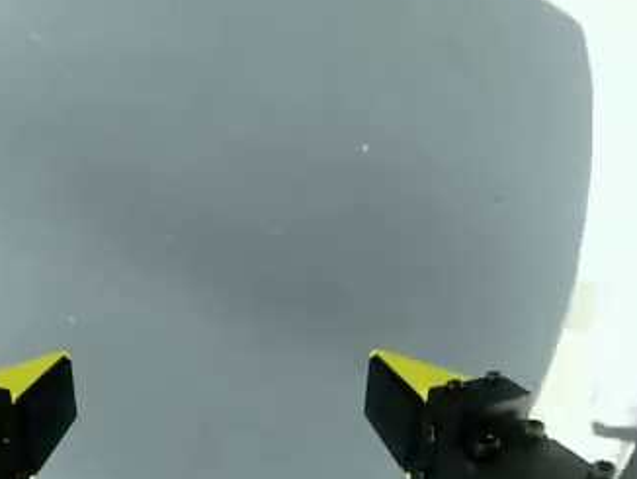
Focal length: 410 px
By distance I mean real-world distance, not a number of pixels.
Q1. Pixel (x=32, y=251) to pixel (x=225, y=30), how far? Roughly is fine.
A1. 24 centimeters

Q2. Give the depth of pixel (x=32, y=251) relative to the camera. Roughly is fine.
A2. 27 centimeters

Q3. how much further back is pixel (x=325, y=409) compared to pixel (x=428, y=397)
Roughly is fine.
A3. 21 centimeters

Q4. Check whether the distance from the camera to pixel (x=169, y=118) exceeds 20 centimeters. Yes or no?
A4. Yes

Q5. Give me the depth of pixel (x=233, y=374). Roughly is fine.
A5. 29 centimeters

